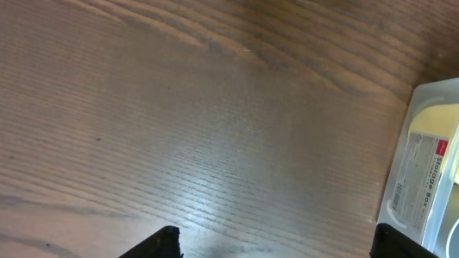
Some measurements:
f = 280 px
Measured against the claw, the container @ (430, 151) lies right.
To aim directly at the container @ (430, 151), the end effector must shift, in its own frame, down.
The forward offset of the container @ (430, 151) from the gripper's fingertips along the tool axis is 13.3 cm.
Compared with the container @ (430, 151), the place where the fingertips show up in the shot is lower.
